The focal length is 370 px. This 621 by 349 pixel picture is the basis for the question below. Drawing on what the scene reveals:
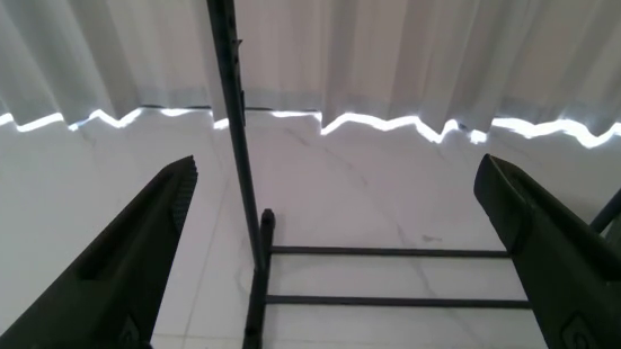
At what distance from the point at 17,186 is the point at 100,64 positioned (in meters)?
0.477

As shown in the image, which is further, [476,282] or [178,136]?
[178,136]

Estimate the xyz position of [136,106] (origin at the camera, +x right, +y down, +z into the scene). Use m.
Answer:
(-0.674, -0.266, 1.403)

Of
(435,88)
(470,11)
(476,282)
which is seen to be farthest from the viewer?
(435,88)

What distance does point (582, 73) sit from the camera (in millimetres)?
1262

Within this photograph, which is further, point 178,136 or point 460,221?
point 178,136

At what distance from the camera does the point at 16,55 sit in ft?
3.934

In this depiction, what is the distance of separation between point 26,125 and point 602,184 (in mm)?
2066

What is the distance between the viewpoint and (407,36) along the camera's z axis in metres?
1.184

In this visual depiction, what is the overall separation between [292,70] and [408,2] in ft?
1.427

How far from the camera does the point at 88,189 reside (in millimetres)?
1124

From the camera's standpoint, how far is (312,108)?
138.5cm

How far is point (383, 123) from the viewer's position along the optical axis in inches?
54.86

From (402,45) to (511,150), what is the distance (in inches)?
22.12

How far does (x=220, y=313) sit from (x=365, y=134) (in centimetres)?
82.6

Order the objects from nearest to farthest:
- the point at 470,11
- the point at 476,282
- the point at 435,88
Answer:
1. the point at 476,282
2. the point at 470,11
3. the point at 435,88

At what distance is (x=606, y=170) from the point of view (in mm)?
1255

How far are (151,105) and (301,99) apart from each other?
59.0 cm

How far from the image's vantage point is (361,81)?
4.307 feet

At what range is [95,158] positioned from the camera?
4.033ft

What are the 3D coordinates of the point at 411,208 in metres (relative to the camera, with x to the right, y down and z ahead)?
(0.310, 0.105, 1.099)

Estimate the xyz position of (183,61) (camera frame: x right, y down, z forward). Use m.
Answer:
(-0.443, -0.397, 1.263)
